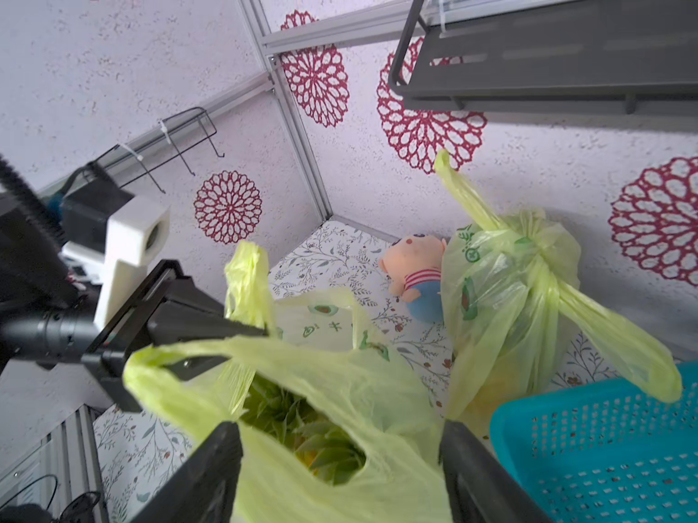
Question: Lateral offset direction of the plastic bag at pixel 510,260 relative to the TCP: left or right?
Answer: right

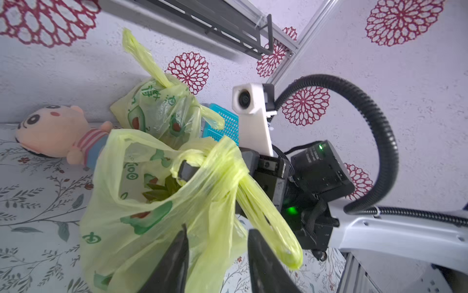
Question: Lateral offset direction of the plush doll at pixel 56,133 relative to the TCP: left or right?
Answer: left

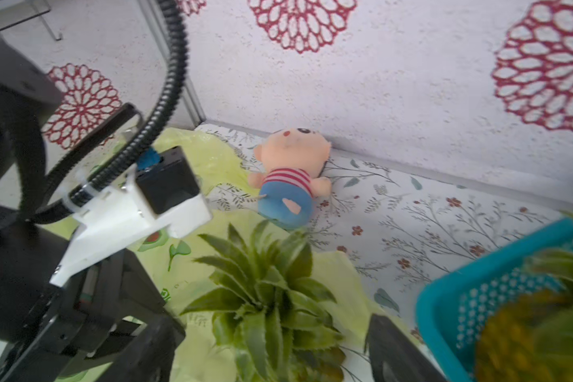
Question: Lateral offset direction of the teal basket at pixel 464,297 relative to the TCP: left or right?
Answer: right

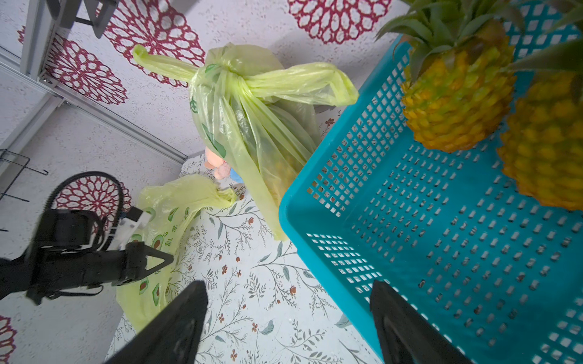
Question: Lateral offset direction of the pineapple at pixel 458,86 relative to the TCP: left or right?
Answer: right

